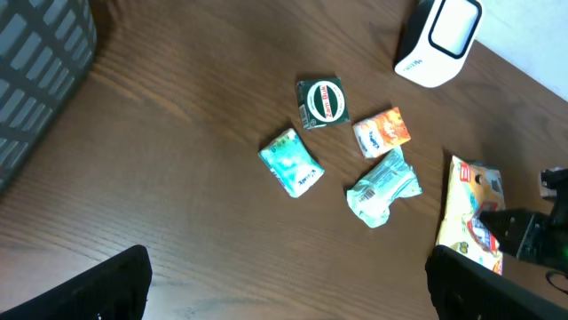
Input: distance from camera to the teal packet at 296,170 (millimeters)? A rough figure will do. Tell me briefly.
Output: 360 mm or so.
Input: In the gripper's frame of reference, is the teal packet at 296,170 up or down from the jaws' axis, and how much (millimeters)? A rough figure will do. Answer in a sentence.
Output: Move 97 mm down.
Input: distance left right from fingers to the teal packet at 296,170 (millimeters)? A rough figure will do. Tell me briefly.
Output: Around 14 mm right.
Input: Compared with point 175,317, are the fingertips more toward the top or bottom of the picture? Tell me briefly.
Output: The fingertips are closer to the top edge than point 175,317.
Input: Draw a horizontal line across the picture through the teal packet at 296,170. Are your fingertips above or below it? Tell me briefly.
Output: In the picture, the fingertips are below the teal packet at 296,170.
